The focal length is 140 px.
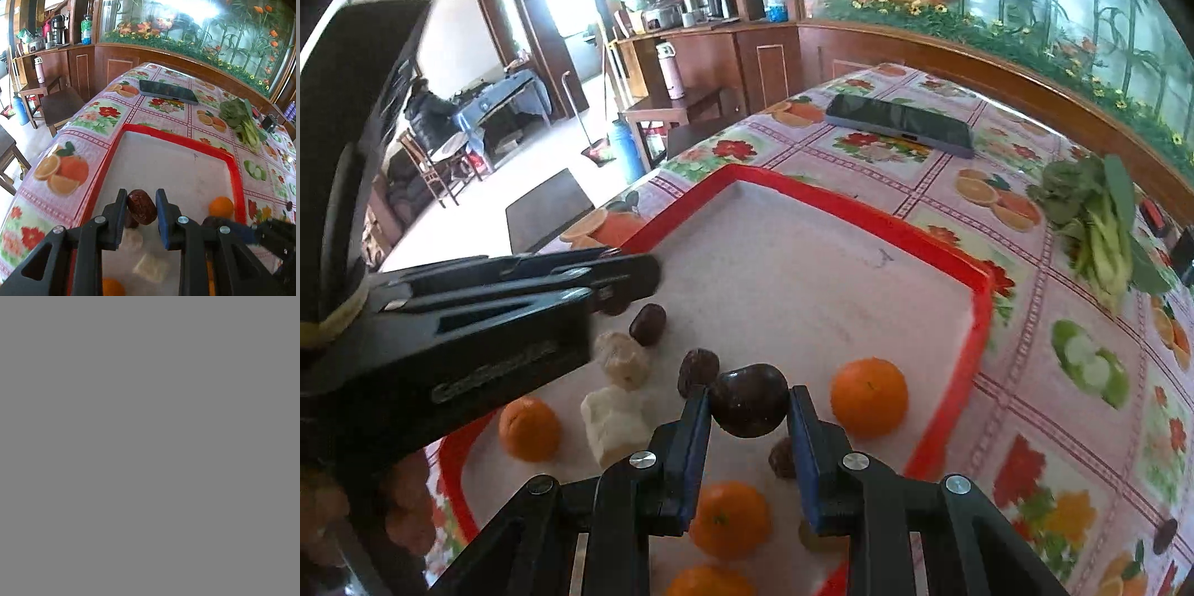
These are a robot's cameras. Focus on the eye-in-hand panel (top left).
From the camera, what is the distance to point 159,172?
7.80 inches

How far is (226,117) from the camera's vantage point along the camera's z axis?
1.106 feet

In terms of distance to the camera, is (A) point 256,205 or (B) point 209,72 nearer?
(A) point 256,205

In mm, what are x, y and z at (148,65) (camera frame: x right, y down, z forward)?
(7, -331, 491)

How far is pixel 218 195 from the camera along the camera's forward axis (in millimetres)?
191

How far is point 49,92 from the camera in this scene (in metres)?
0.879

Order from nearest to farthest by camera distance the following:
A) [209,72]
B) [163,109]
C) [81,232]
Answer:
[81,232] → [163,109] → [209,72]

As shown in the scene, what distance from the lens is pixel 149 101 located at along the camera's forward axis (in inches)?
12.55

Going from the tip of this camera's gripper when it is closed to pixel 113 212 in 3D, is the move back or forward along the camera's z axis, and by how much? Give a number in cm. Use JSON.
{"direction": "back", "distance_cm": 4.4}

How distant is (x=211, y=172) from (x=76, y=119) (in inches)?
10.35

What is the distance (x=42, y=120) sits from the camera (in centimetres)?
110.5

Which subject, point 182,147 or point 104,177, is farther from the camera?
point 182,147

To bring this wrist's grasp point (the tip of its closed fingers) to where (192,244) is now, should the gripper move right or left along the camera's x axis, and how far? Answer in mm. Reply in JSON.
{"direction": "right", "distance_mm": 30}

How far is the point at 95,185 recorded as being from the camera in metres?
0.140

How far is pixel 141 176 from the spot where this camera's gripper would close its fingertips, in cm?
6.1

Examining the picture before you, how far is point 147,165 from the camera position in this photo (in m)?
0.202

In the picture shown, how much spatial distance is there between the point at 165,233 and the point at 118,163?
13.6cm

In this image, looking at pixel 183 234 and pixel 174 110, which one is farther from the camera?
pixel 174 110

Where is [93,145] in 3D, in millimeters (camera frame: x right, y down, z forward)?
(-83, -4, 201)

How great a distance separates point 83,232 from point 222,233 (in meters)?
0.079

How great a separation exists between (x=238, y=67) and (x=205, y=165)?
1279 mm

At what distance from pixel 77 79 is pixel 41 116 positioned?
53.2 centimetres

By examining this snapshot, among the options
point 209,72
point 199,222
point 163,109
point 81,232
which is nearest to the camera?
point 81,232

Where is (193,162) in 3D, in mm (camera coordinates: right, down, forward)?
(75, 23, 223)

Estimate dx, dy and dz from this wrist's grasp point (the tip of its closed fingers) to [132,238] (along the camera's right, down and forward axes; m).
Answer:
(-0.008, 0.046, -0.012)

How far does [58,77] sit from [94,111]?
1160 mm

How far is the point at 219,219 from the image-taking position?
12.0 centimetres
